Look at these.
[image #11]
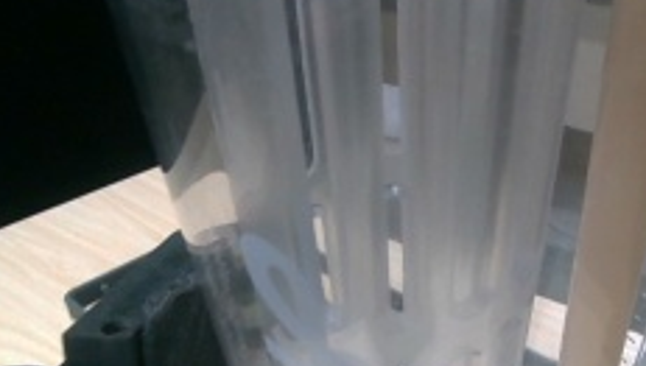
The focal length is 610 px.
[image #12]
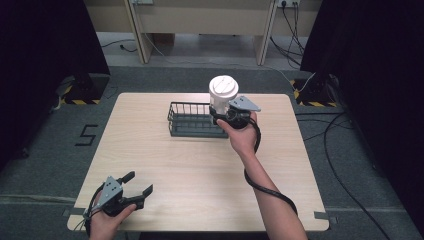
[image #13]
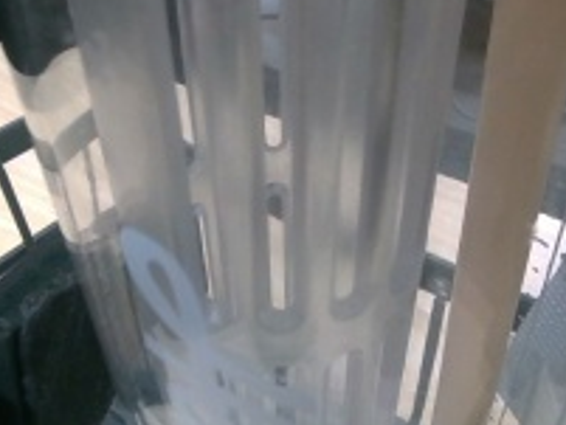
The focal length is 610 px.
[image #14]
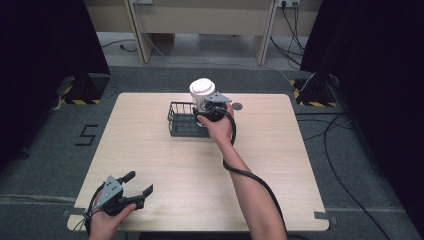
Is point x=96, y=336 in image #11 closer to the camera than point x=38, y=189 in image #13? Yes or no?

Yes

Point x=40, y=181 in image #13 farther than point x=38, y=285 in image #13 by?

Around 259 millimeters

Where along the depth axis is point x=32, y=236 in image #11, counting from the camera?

Around 513 millimeters

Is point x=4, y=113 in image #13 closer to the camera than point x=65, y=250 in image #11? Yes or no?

Yes

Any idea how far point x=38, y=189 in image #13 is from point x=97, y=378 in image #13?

Around 268 millimeters

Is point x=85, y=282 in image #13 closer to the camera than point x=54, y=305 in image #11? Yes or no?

Yes

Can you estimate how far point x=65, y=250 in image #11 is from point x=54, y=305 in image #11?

Around 70 millimeters

